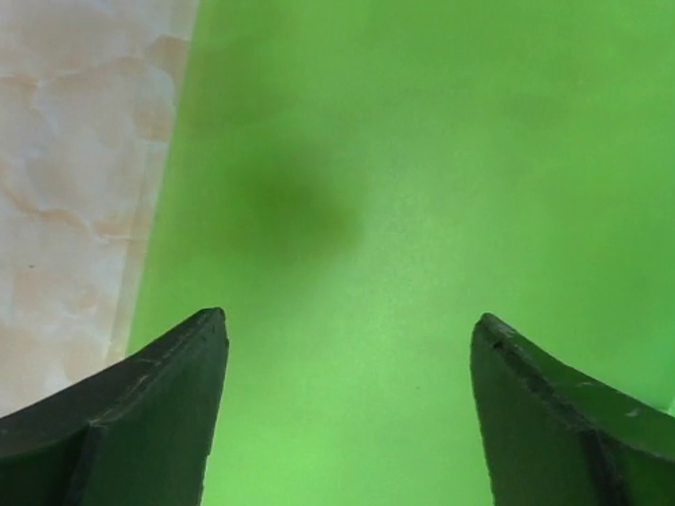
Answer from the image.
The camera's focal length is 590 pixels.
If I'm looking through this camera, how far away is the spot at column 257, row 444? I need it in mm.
216 millimeters
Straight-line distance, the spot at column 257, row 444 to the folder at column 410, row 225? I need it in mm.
97 millimeters
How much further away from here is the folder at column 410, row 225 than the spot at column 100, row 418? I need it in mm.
124 millimeters
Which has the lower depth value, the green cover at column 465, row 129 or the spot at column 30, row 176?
the spot at column 30, row 176
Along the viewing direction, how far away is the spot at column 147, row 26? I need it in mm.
167 millimeters
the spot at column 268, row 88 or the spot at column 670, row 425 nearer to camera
the spot at column 670, row 425
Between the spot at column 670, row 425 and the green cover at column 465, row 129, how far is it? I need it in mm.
138 millimeters
